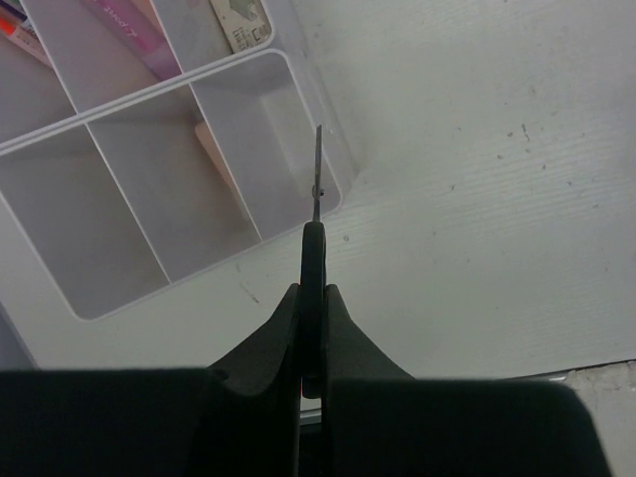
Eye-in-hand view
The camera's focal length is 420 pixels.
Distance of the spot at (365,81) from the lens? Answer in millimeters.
Depth: 284mm.
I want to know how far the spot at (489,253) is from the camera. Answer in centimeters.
Its depth is about 30.1cm.
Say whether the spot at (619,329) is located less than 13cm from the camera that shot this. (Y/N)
N.
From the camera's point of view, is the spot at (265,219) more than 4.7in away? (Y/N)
Y.
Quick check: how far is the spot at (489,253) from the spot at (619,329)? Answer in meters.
It comes to 0.111m.
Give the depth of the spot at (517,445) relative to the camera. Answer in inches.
1.2in.
